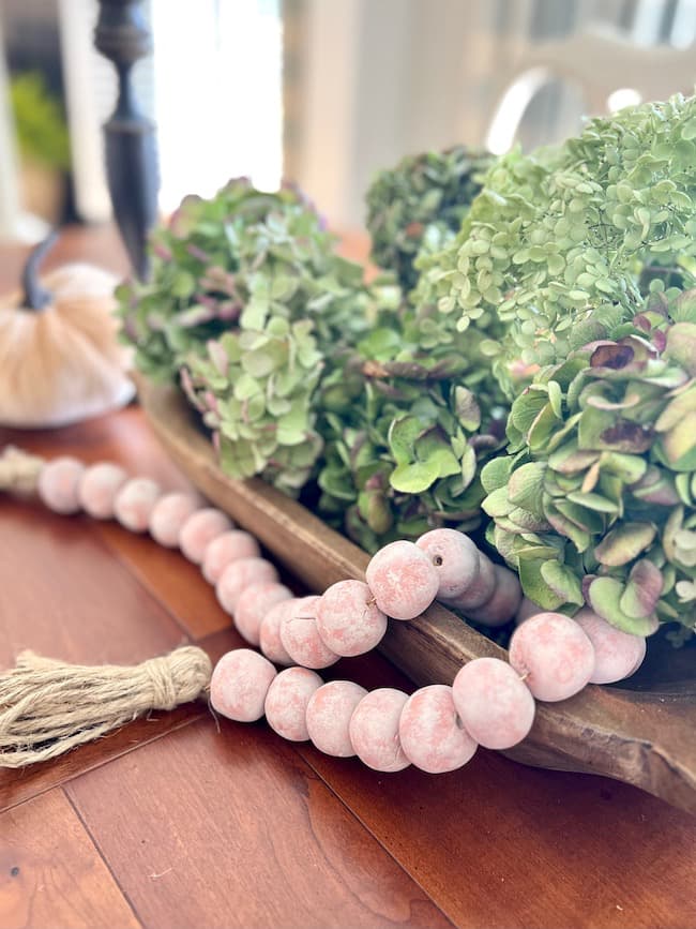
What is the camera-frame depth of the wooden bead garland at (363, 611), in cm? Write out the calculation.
Opposite edges: (20, 655), (639, 668)
Real size parallel to the image plane: about 31.0 cm
Size in the image = sqrt((639 - 20)^2 + (668 - 655)^2) = 619 px
Focal length: about 780 px
Depth = focal length * real size / size in the image = 780 * 31.0 / 619 = 39.1 cm
